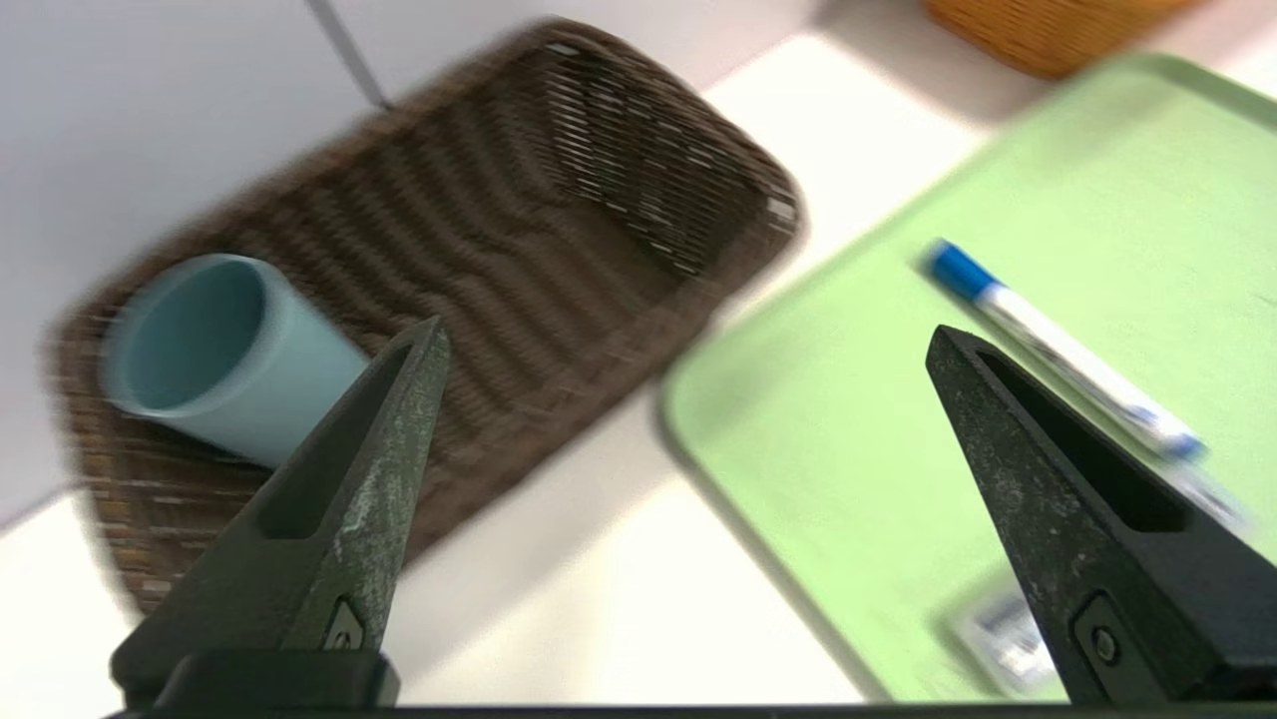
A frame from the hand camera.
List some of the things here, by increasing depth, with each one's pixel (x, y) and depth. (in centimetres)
- white and gray object: [1001, 632], 25.0 cm
- blue and white marker: [1148, 421], 27.7 cm
- light blue cup: [220, 350], 29.0 cm
- green cutting board: [1135, 208], 34.8 cm
- brown wicker basket: [572, 215], 39.3 cm

